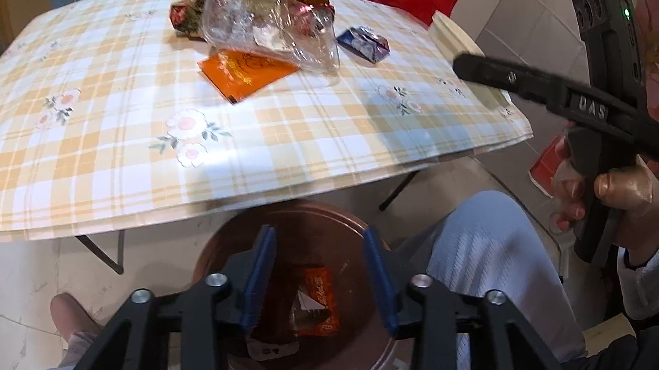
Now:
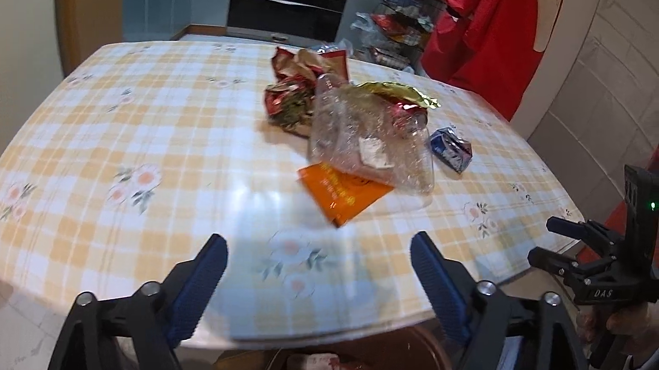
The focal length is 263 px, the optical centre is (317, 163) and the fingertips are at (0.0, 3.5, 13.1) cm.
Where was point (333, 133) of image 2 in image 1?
[227, 24]
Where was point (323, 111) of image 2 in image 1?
[216, 7]
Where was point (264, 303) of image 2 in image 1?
[158, 174]
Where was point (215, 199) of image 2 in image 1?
[123, 97]
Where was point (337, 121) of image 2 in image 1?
[231, 15]
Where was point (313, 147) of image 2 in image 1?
[207, 38]
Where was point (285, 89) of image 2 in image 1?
[187, 2]
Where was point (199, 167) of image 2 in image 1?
[112, 78]
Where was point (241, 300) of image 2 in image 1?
[138, 175]
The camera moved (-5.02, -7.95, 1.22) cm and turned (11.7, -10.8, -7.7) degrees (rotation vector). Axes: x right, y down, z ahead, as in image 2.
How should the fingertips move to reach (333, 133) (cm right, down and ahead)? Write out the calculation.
In image 1: (227, 24)
Lens distortion: too large to triangulate
Depth ~ 29.0 cm
Right of the camera = (x - centre x) * depth / focal length = (333 - 317) * 29.0 / 263 = 1.8 cm
Down from the camera = (y - centre y) * depth / focal length = (133 - 163) * 29.0 / 263 = -3.3 cm
Offset = (right, down, depth) - fingertips = (1.8, -3.3, 29.0) - (0.0, 3.5, 13.1) = (1.8, -6.8, 15.9) cm
Between the fingers? no
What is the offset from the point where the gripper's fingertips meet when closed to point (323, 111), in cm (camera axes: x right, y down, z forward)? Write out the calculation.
In image 1: (216, 7)
Lens distortion: too large to triangulate
Depth ~ 28.9 cm
Right of the camera ~ 0.6 cm
Down from the camera ~ -5.9 cm
Offset = (right, down, depth) - fingertips = (0.6, -5.9, 28.9) - (0.0, 3.5, 13.1) = (0.6, -9.4, 15.8) cm
Between the fingers? no
